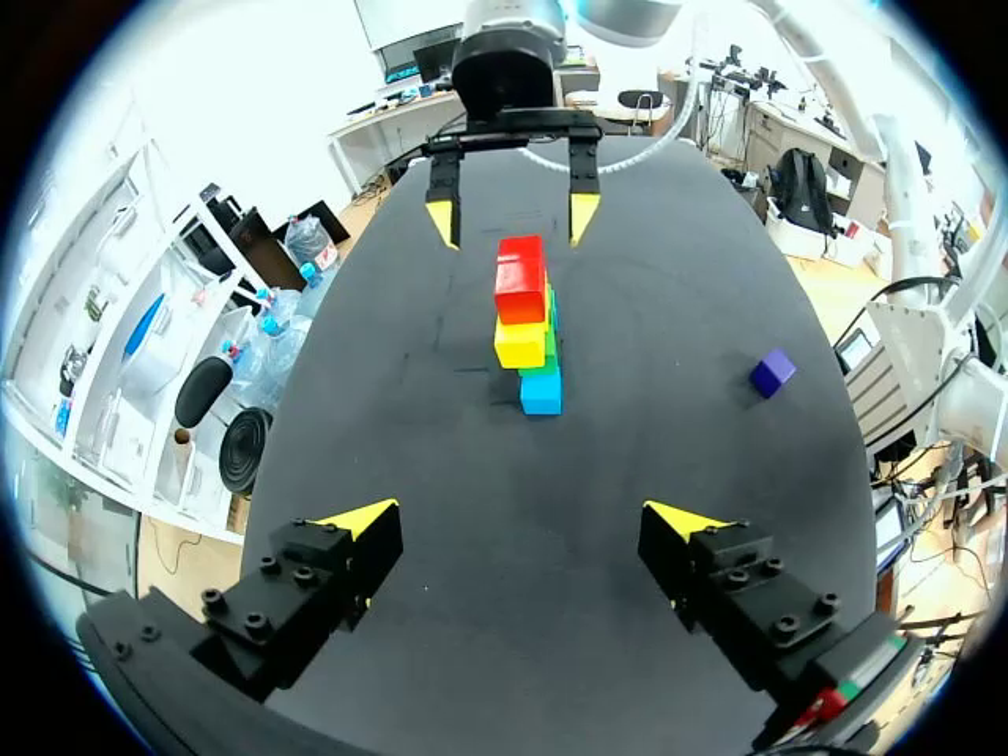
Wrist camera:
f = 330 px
From the camera's view, would pushing the small purple cube at pixel column 775, row 369 on its left side make it slide toward the red cube at pixel column 520, row 292? -> no
Sweeping a vertical line from the image's left edge toward its right, would it reach the small purple cube at pixel column 775, row 369 before the blue cube at pixel column 541, row 389? -> no
